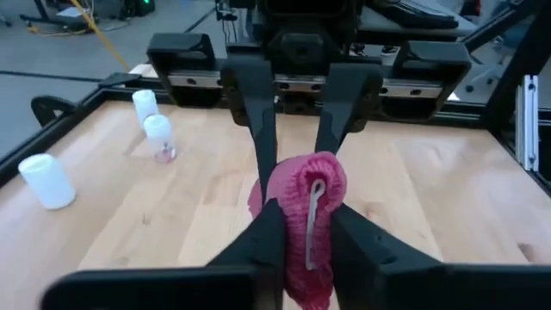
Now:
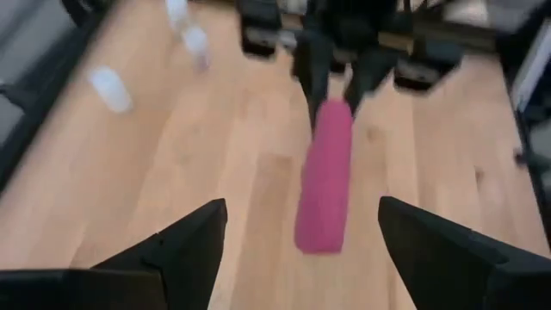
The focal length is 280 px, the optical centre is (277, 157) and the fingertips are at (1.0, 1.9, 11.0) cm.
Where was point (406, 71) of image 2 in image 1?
[390, 88]
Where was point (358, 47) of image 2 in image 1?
[322, 72]
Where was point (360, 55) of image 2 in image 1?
[326, 78]
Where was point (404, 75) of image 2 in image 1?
[388, 93]
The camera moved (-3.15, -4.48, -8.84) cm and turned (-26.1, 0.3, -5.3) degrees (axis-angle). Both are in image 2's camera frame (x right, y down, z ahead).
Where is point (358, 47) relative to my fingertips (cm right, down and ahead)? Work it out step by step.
In image 1: (322, 72)
Lens distortion: small
Corrected for the turn = (322, 72) rotated by (26.1, -0.3, 5.3) degrees = (351, -97)
Disparity in y = -97 - 47 = -144 px
Pixels from centre = -97 - 157 = -254 px
Depth = (focal length · move down - pixels from centre · move ahead) / disparity = (280 · (-4.48) - (-254) · (-8.84)) / (-144) = (-1254.4 - 2245.36) / (-144) = -3499.76 / (-144) = 24.3 cm
Right of the camera = (x - centre x) · depth / focal length = (358 - 277) · 24.3 / 280 = 7.0 cm
Down from the camera = (y - centre y) · depth / focal length = (47 - 157) · 24.3 / 280 = -9.5 cm
Offset = (right, down, depth) - fingertips = (7.0, -9.5, 24.3) - (1.0, 1.9, 11.0) = (6.0, -11.4, 13.3) cm
Between the fingers? no
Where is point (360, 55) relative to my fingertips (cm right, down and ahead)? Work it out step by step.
In image 1: (326, 78)
Lens distortion: small
Corrected for the turn = (326, 78) rotated by (26.1, -0.3, 5.3) degrees = (354, -86)
Disparity in y = -86 - 55 = -141 px
Pixels from centre = -86 - 157 = -243 px
Depth = (focal length · move down - pixels from centre · move ahead) / disparity = (280 · (-4.48) - (-243) · (-8.84)) / (-141) = (-1254.4 - 2148.12) / (-141) = -3402.52 / (-141) = 24.1 cm
Right of the camera = (x - centre x) · depth / focal length = (360 - 277) · 24.1 / 280 = 7.1 cm
Down from the camera = (y - centre y) · depth / focal length = (55 - 157) · 24.1 / 280 = -8.8 cm
Offset = (right, down, depth) - fingertips = (7.1, -8.8, 24.1) - (1.0, 1.9, 11.0) = (6.1, -10.7, 13.1) cm
Between the fingers? no
